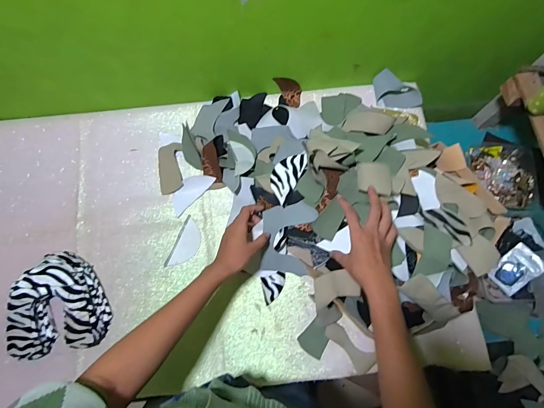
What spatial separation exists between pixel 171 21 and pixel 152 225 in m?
0.39

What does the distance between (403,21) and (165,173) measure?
559mm

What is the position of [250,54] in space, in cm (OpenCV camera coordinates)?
(-4.3, -29.9, 66.8)

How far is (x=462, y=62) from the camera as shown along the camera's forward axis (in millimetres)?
748

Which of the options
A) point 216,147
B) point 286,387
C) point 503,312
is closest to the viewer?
point 286,387

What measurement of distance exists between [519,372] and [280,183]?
66.2 centimetres

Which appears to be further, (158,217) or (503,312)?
(503,312)

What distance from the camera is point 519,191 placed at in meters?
0.78

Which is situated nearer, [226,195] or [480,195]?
[480,195]

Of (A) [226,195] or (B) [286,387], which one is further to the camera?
(A) [226,195]

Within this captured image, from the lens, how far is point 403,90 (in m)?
0.76

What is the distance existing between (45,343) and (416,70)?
0.95m

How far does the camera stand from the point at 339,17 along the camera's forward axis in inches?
23.06

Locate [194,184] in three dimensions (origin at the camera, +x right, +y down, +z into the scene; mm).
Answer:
(-166, -42, 710)

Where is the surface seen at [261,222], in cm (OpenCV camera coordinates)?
(-2.0, 3.4, 61.2)

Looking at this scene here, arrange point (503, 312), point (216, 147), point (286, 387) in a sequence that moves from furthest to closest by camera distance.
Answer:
point (503, 312)
point (216, 147)
point (286, 387)

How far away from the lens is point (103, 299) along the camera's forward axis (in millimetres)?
643

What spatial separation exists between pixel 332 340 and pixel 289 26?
0.58 meters

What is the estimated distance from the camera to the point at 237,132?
739mm

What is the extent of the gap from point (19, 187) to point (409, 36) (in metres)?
0.88

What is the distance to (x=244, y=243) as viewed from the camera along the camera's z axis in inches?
21.65

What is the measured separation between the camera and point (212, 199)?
2.348 feet

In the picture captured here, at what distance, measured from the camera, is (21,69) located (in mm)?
638
